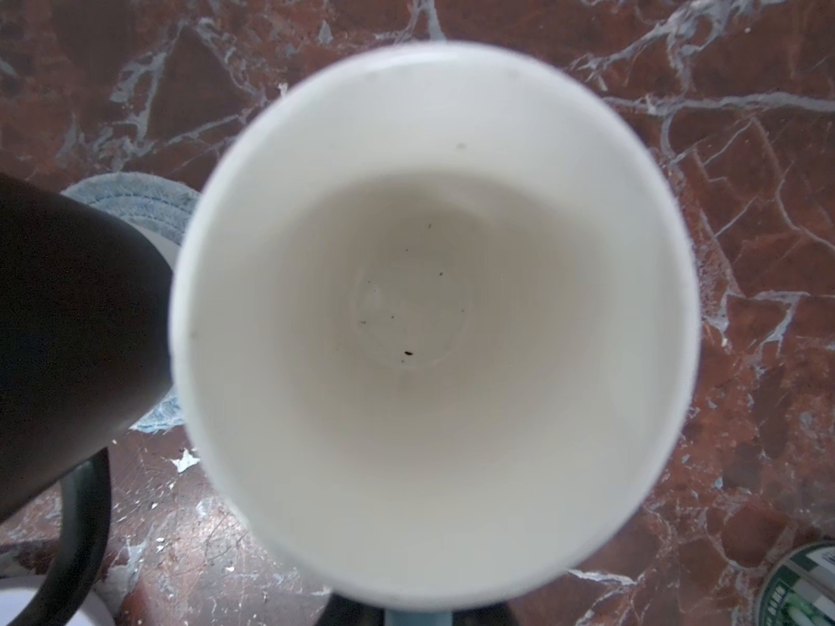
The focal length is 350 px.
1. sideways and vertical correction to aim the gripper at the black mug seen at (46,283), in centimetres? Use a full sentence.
You point straight at the black mug seen at (46,283) after moving 7.6 cm to the left and 6.1 cm up.
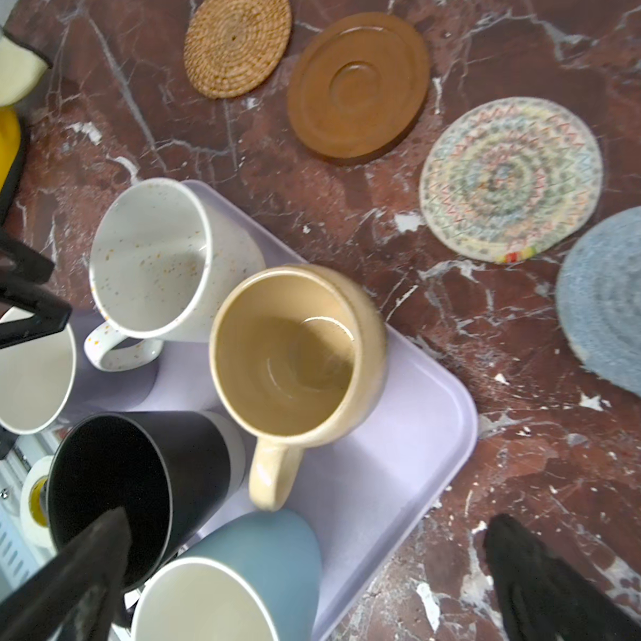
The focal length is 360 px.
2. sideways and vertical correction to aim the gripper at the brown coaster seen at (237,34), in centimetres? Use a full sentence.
You point straight at the brown coaster seen at (237,34) after moving 6.1 cm to the left and 16.0 cm up.
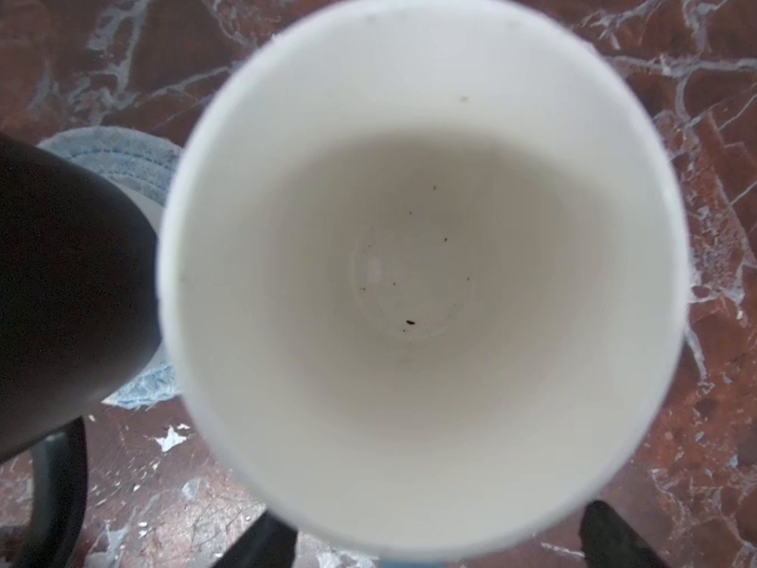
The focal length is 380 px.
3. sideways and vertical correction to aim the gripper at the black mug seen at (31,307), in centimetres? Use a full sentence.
You point straight at the black mug seen at (31,307) after moving 8.0 cm to the left and 5.3 cm up.
